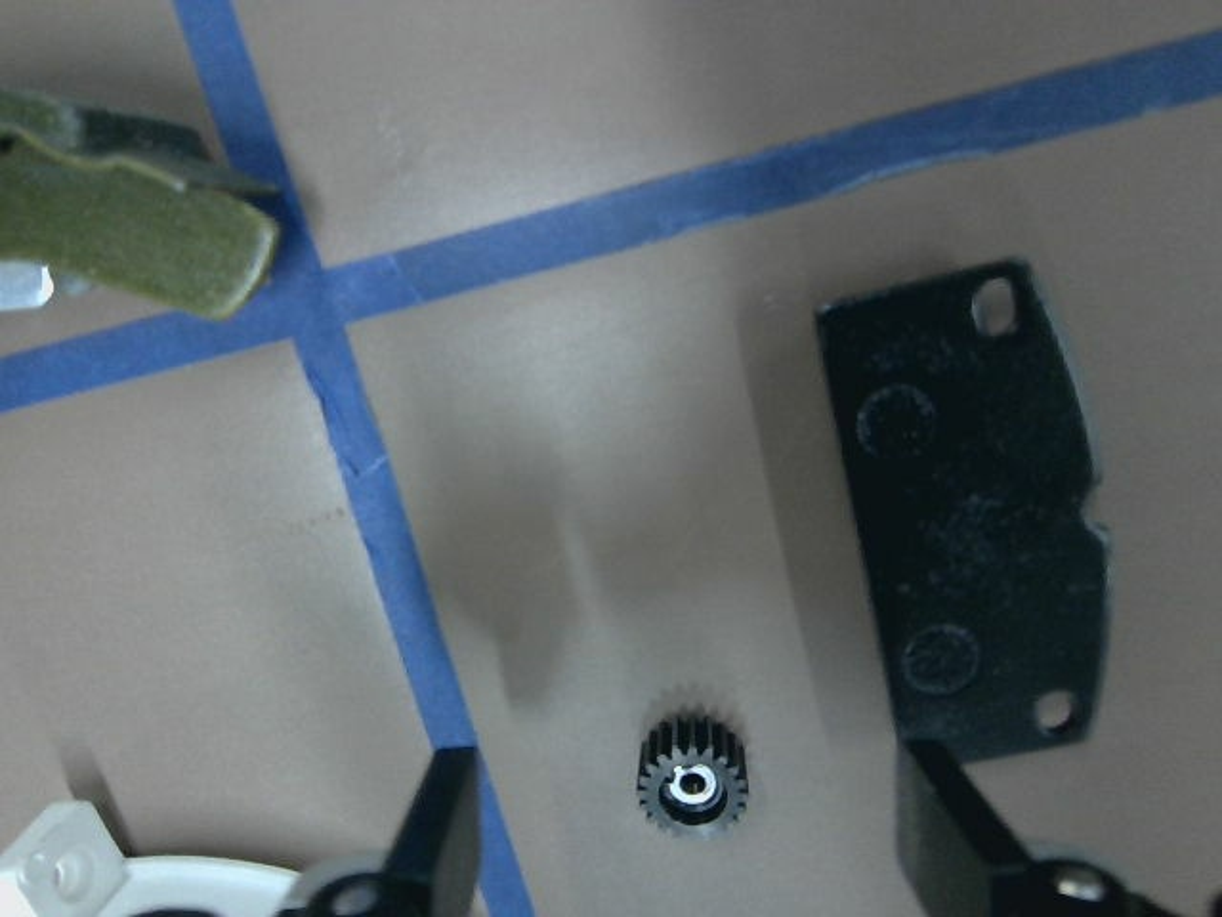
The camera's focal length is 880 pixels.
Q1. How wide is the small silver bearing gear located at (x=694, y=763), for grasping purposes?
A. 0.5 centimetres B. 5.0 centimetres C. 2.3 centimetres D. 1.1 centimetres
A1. C

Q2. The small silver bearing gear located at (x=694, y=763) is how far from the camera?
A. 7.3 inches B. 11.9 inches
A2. A

